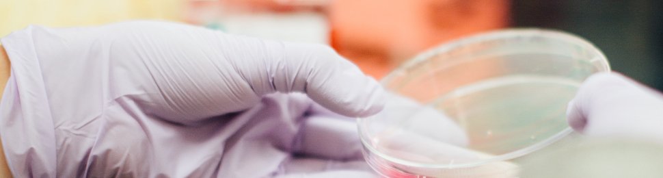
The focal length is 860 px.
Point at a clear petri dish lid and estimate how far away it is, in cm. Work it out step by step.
Location: (478, 100)
Opposite edges: (363, 144), (603, 55)
Apparent size = √((603 − 363)² + (144 − 55)²) = 256 px
Actual size ≈ 9.4 cm
Distance from the camera = focal length × actual size / apparent size = 860 × 9.4 / 256 = 31.6 cm
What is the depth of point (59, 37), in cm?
26.2
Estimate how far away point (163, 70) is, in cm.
25.8
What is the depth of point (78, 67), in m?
0.26
